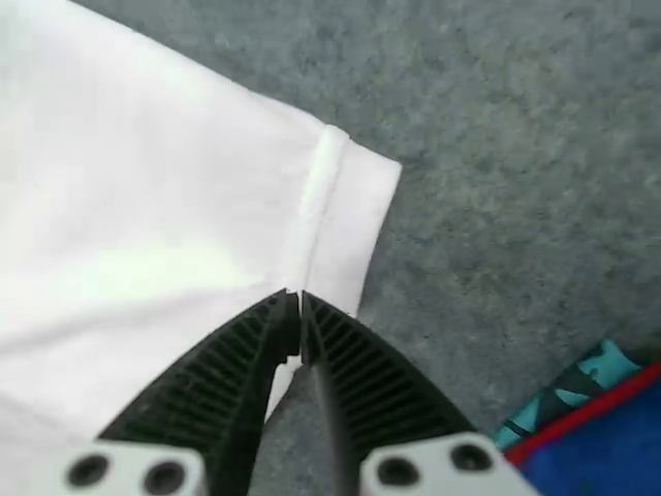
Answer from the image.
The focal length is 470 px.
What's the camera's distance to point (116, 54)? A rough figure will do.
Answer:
5 in
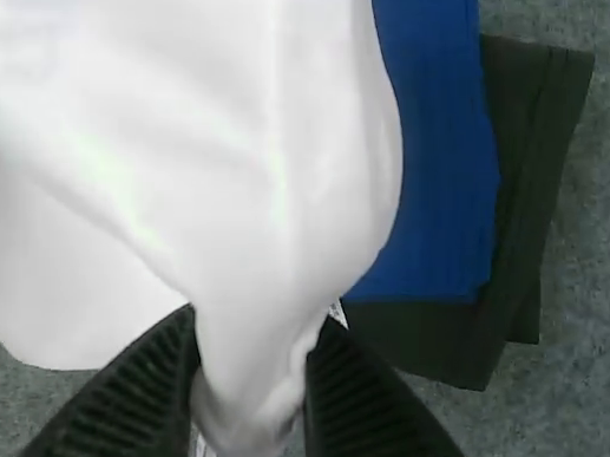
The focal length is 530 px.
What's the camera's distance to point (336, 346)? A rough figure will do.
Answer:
4 in
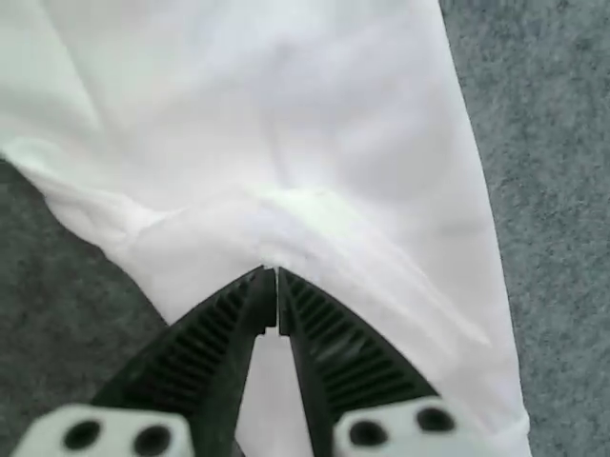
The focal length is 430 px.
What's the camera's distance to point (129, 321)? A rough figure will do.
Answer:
6 in
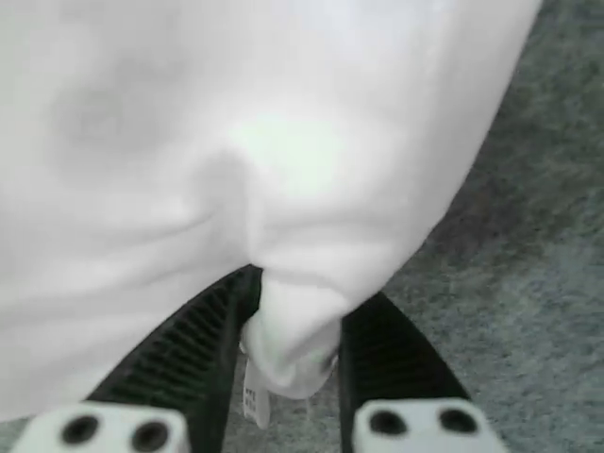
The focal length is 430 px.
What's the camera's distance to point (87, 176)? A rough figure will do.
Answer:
4 in
